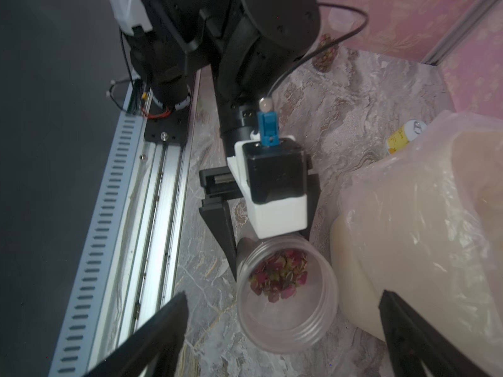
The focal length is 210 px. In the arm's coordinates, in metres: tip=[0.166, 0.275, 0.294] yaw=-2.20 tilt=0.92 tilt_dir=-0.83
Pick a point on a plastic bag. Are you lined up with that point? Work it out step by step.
Plastic bag: at (463, 214)
Where the gripper would land, going straight down: (240, 294)
Gap right in the picture ≈ 0.134 m
Gap up in the picture ≈ 0.053 m
Picture right, in the arm's axes = (cos(yaw), sin(yaw)) = (cos(-2.20), sin(-2.20)) = (-0.589, -0.808)
Picture up, in the arm's axes = (-sin(yaw), cos(yaw)) = (0.808, -0.589)
Move = gap right · picture right + gap up · picture up = 0.134 · (-0.589, -0.808) + 0.053 · (0.808, -0.589) = (-0.036, -0.139) m
New position = tip + move = (0.166, 0.275) + (-0.036, -0.139) = (0.130, 0.136) m
Length of the move = √((-0.036)² + (-0.139)²) = 0.144 m
Lined up (within 0.02 m)? 0.144 ≥ 0.02, so no
